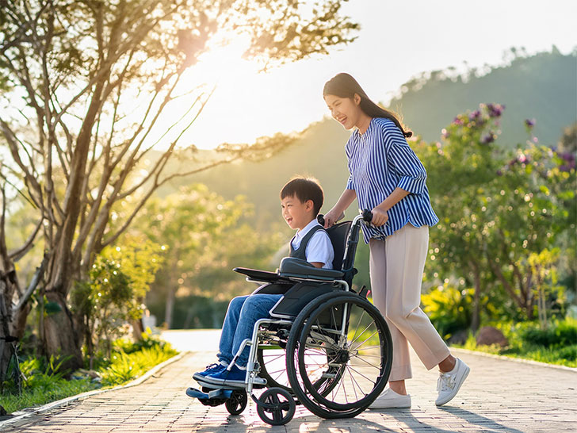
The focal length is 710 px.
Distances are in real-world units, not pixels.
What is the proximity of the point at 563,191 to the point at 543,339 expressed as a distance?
5.42 meters

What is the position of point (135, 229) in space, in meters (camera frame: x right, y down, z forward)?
(-7.00, 0.60, 32.53)

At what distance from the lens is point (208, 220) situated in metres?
33.9

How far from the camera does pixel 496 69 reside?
73.0 meters

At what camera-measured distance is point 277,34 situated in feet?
24.2

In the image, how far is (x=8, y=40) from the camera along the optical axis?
7.31 m

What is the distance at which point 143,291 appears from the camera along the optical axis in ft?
26.8

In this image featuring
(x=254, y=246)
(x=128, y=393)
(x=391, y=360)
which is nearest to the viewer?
(x=391, y=360)

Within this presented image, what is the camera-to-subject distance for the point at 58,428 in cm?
319

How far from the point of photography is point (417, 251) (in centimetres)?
385

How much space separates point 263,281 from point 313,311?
1.36ft

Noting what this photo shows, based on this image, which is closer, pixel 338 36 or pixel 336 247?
pixel 336 247

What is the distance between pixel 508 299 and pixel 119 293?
775 cm

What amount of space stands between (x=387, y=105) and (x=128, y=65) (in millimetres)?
53338

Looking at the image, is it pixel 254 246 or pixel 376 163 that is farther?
pixel 254 246

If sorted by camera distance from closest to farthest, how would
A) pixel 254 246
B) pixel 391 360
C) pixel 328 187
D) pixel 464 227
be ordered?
pixel 391 360
pixel 464 227
pixel 254 246
pixel 328 187

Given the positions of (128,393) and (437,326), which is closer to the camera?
(128,393)

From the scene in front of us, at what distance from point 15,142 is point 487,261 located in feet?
25.7

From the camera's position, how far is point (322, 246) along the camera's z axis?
365 centimetres

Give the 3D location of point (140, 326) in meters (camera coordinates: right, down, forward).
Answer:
(-2.04, 1.51, 9.83)

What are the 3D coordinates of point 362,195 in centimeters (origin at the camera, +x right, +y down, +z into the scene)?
(43, -12, 412)

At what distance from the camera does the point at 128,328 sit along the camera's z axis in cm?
830

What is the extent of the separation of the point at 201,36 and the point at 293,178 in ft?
12.5
